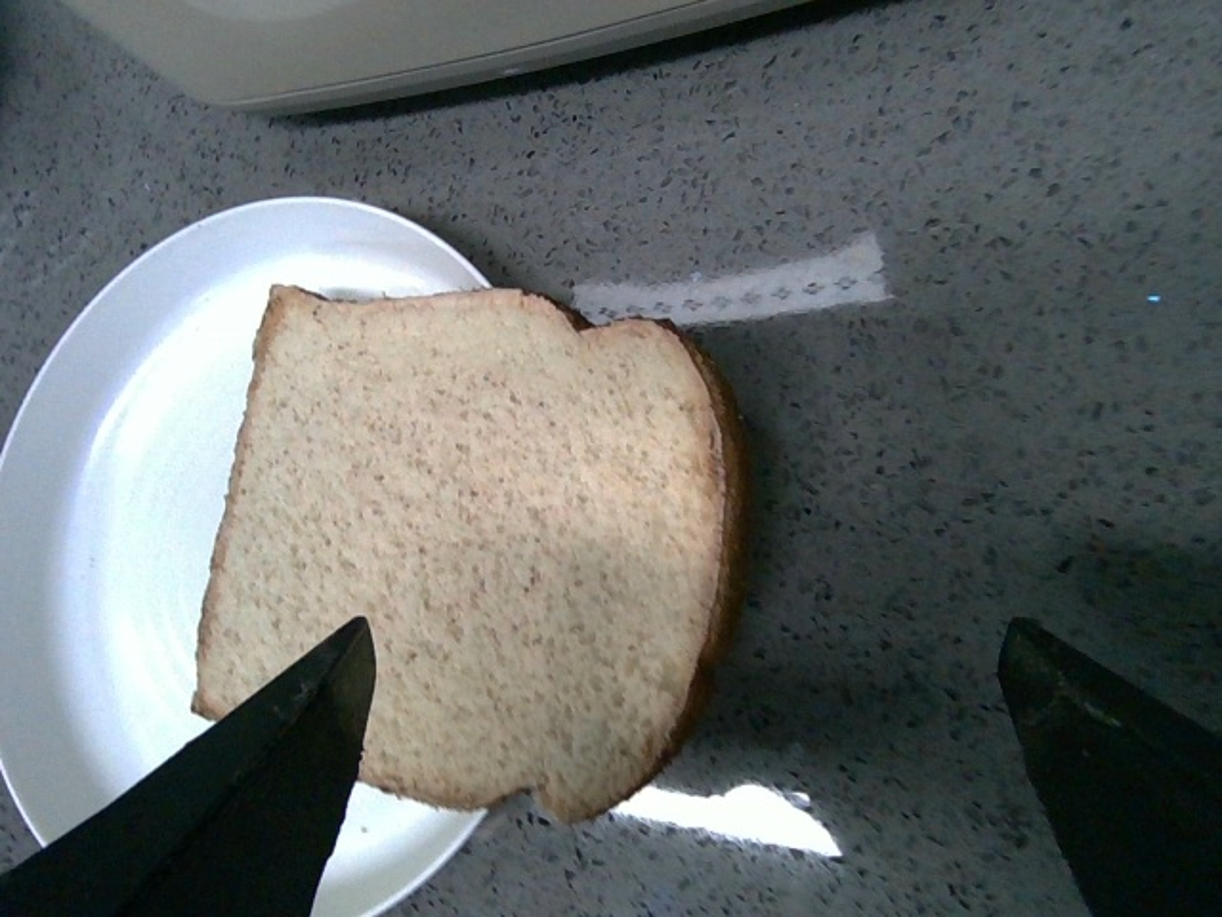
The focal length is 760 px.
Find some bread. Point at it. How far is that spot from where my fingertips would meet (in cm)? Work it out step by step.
Where the fingertips would meet: at (672, 638), depth ≈ 10.0 cm
Bread: at (480, 554), depth ≈ 15.0 cm
Ahead = object depth − fingertip depth = 15.0 − 10.0 = 5.0 cm
Right of the fingertips ≈ -3.4 cm
Down from the fingertips ≈ -0.5 cm
Straight-line distance = √(ahead² + right² + down²) = √(5.0² + (-3.4)² + (-0.5)²) = 6.1 cm
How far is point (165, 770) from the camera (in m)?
0.071
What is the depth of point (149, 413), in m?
0.224
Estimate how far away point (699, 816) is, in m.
0.160
